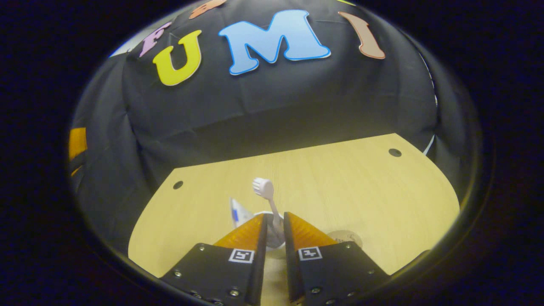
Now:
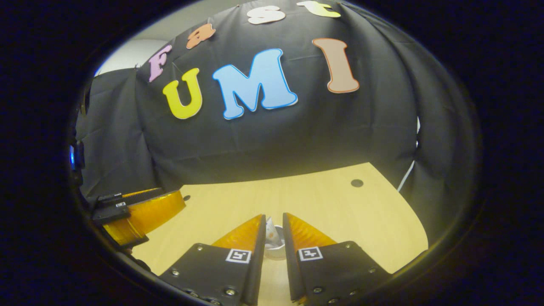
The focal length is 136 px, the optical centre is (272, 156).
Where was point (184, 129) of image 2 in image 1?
[175, 97]
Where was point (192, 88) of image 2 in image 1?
[190, 49]
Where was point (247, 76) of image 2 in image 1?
[265, 29]
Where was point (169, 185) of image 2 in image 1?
[158, 170]
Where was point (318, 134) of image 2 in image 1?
[349, 96]
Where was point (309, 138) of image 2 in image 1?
[339, 99]
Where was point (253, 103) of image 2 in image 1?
[273, 54]
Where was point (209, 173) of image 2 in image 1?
[206, 150]
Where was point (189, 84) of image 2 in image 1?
[186, 46]
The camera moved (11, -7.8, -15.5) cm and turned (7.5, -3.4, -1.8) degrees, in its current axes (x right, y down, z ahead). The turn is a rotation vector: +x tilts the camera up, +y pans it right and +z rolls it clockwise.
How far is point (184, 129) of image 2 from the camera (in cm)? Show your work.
In image 1: (175, 97)
Lens distortion: too large to triangulate
Estimated depth ~ 62.1 cm
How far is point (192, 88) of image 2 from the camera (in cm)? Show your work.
In image 1: (190, 49)
Lens distortion: too large to triangulate
Estimated depth ~ 50.5 cm
